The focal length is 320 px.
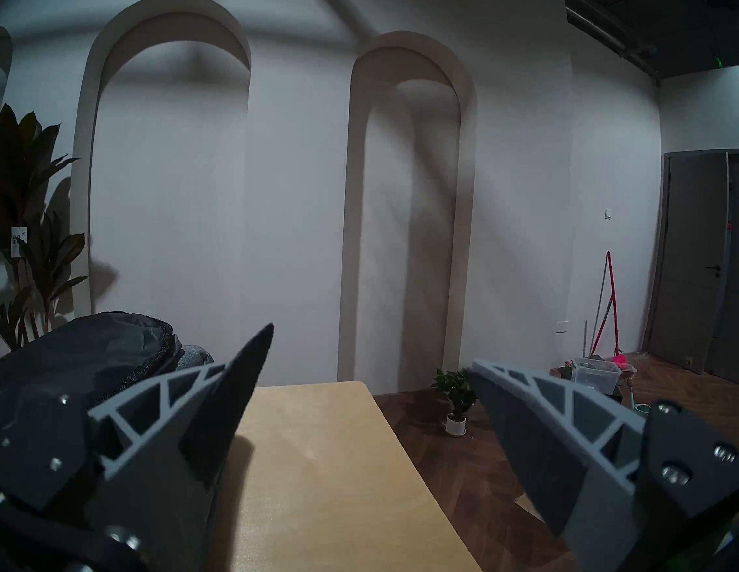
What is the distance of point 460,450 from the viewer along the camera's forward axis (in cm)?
154.6

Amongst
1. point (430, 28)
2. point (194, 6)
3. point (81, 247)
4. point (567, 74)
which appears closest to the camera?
point (81, 247)

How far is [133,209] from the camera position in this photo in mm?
1441

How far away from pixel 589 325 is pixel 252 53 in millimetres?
3178

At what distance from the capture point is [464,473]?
138.1 centimetres

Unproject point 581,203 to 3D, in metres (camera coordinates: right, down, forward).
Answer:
(1.726, -0.658, 2.397)

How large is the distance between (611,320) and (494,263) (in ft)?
5.652

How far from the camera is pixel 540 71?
73.64 inches

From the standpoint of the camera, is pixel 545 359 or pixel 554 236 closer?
pixel 554 236

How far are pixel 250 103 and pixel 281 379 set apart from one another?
4.529 feet

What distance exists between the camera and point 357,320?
192.6 cm

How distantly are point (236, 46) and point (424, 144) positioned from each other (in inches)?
46.80

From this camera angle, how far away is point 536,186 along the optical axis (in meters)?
1.979

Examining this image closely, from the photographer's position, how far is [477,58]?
1707mm

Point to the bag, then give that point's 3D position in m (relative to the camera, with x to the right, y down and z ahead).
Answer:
(65, 356), at (-0.265, 0.064, 0.232)

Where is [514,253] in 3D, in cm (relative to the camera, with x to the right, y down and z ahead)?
(93.8, -20.4, 200.0)

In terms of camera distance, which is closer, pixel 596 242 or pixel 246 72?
pixel 246 72

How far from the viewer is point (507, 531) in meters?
1.059
